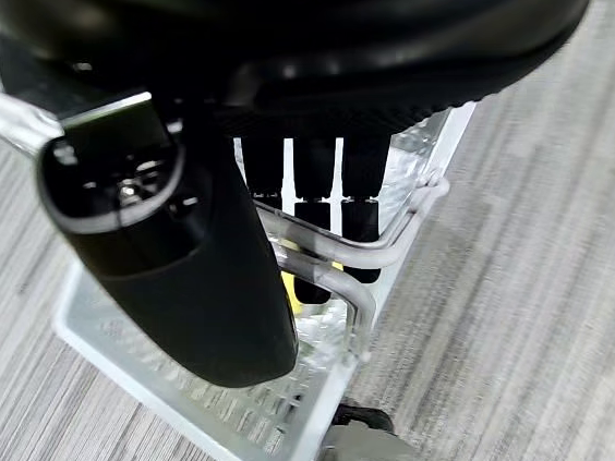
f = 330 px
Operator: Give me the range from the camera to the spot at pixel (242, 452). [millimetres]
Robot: 257 millimetres
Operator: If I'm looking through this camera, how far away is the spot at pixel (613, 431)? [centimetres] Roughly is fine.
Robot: 55 centimetres
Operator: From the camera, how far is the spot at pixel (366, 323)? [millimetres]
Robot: 149 millimetres
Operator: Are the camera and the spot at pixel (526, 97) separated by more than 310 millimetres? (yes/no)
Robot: yes
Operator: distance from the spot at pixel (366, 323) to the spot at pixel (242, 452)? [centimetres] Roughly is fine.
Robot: 19 centimetres
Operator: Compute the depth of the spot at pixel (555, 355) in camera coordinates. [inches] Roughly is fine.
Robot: 23 inches
